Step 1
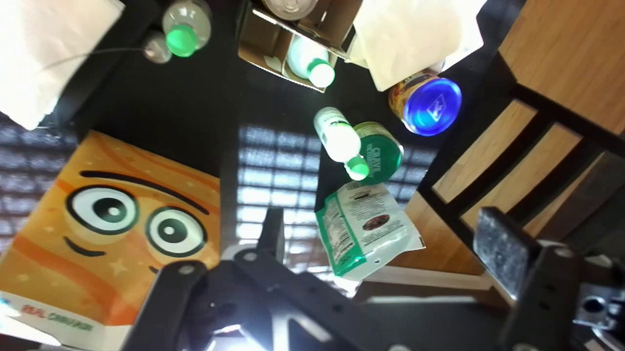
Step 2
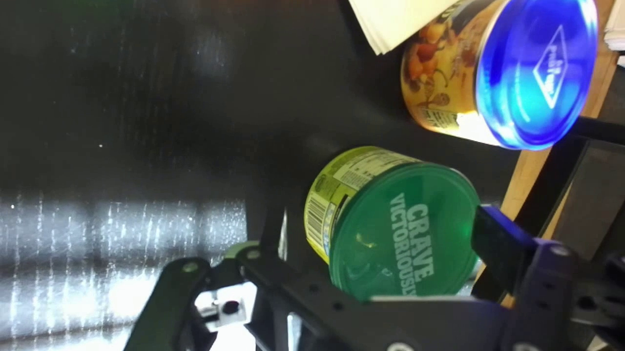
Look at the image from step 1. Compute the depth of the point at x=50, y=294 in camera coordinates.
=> 345mm
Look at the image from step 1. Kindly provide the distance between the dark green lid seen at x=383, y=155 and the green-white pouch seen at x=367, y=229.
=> 117mm
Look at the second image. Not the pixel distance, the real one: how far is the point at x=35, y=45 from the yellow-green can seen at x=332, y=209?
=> 148mm
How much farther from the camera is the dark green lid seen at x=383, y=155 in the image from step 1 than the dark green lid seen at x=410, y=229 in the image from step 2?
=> 382mm
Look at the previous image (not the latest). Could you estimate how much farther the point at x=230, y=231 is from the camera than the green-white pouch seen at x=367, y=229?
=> 124mm
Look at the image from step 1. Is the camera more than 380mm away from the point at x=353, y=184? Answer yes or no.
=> Yes
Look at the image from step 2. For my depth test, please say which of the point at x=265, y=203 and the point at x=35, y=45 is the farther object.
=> The point at x=265, y=203
